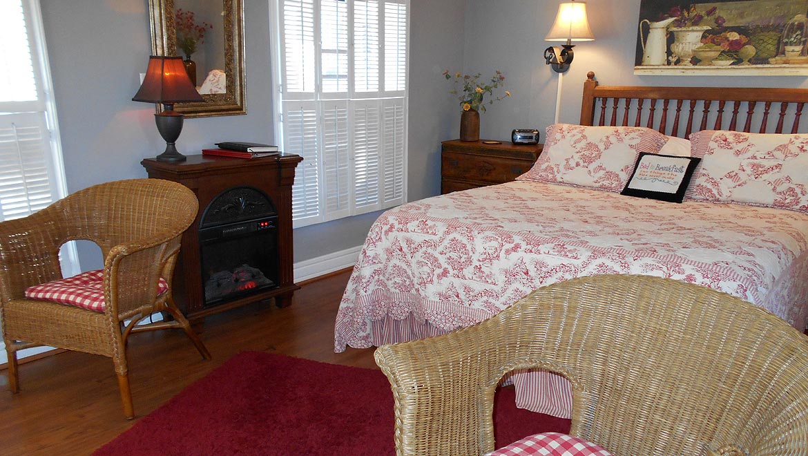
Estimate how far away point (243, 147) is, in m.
3.251
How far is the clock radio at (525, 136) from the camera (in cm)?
447.7
